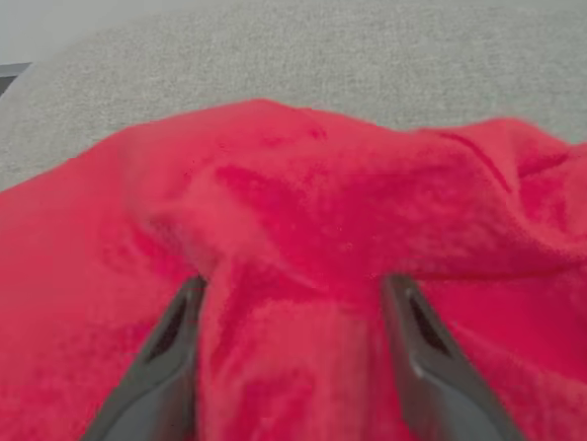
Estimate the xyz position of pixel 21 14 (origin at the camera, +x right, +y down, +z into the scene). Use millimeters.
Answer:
(-320, -242, 604)

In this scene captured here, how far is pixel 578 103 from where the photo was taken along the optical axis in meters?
0.185

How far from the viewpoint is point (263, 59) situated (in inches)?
8.89

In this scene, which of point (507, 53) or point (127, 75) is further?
point (127, 75)

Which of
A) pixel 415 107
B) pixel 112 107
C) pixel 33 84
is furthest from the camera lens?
pixel 33 84

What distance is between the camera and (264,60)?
22.6cm

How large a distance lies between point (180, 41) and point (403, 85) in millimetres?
112

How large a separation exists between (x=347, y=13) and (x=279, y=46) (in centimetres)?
3.6

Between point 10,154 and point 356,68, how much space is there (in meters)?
0.159

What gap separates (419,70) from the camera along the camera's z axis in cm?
20.8

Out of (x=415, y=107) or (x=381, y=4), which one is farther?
(x=381, y=4)

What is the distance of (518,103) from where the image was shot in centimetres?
18.9

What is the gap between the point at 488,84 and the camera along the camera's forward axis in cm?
19.8

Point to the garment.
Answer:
(312, 201)

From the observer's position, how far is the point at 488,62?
20.5cm

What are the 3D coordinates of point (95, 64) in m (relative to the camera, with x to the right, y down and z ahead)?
(-0.098, -0.077, 0.253)

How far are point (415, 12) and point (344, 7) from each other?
0.108 feet

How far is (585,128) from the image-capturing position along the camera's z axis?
0.178 metres
